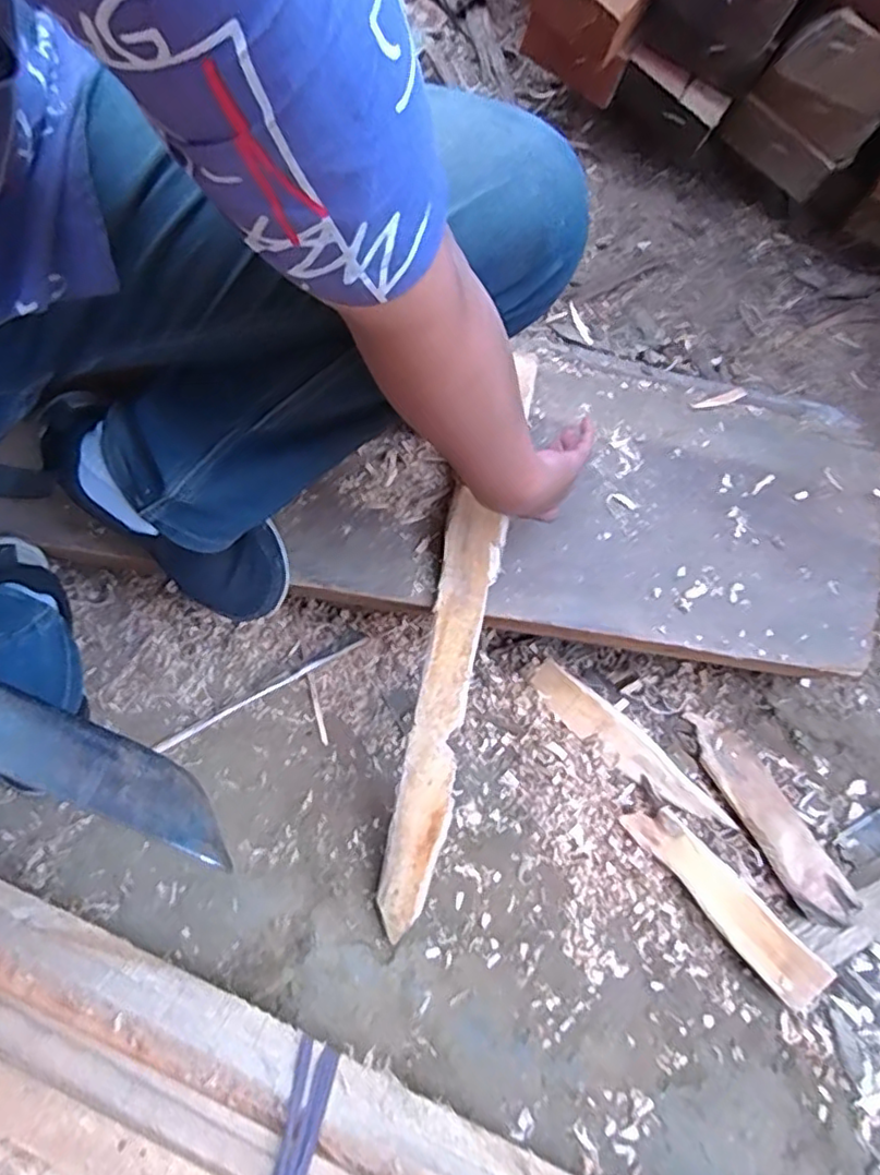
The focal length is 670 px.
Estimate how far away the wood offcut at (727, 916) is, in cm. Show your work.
Edges: (634, 813), (819, 997)
Actual size ~ 29.4 cm
Apparent size = sqrt((819 - 634)**2 + (997 - 813)**2) = 261 px
Depth = focal length * actual size / apparent size = 670 * 29.4 / 261 = 75.5 cm
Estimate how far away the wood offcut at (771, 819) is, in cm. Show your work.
Edges: (692, 713), (847, 926)
Actual size ~ 30.4 cm
Apparent size = sqrt((847 - 692)**2 + (926 - 713)**2) = 263 px
Depth = focal length * actual size / apparent size = 670 * 30.4 / 263 = 77.4 cm
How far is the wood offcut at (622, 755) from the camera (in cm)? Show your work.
Edges: (534, 671), (736, 832)
Actual size ~ 30.9 cm
Apparent size = sqrt((736 - 534)**2 + (832 - 671)**2) = 258 px
Depth = focal length * actual size / apparent size = 670 * 30.9 / 258 = 80.2 cm
